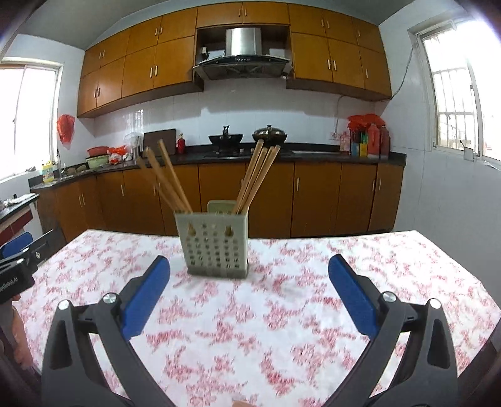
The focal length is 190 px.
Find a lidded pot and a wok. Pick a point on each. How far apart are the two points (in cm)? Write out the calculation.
Lidded pot: pixel (270, 134), depth ≈ 157.8 cm
Wok: pixel (225, 138), depth ≈ 154.8 cm
Gap across the image ≈ 38.1 cm
Depth gap = 157.8 − 154.8 = 3.0 cm
Distance = √(gap across the image² + depth gap²) = √(38.1² + 3.0²) = 38.2 cm
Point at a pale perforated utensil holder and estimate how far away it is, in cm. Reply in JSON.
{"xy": [216, 247], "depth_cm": 35.2}
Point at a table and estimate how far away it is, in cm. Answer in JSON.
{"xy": [360, 260], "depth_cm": 40.5}
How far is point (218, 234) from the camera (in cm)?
33.9
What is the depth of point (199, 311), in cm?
28.2
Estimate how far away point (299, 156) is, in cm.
146.0
